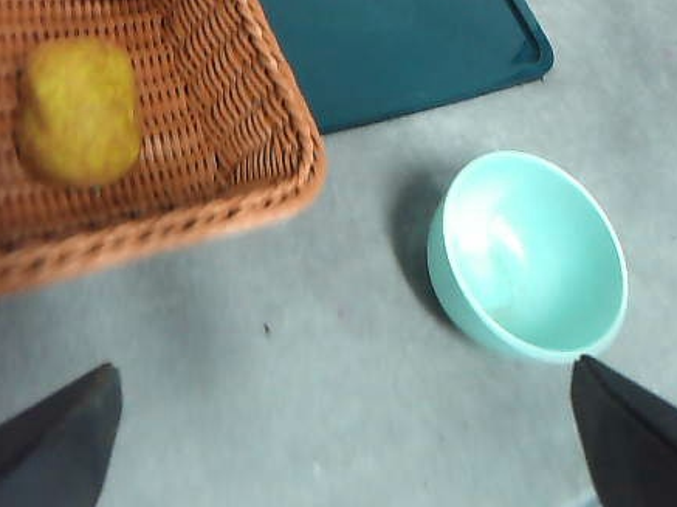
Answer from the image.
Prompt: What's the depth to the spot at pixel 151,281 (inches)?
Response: About 13.9 in

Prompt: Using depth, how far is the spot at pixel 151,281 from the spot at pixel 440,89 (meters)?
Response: About 0.241 m

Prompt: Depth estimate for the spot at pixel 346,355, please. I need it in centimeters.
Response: About 38.0 cm

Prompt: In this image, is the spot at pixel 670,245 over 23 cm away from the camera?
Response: Yes

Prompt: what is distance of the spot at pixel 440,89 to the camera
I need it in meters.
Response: About 0.477 m

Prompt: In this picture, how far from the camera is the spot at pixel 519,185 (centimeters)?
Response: About 43.7 cm

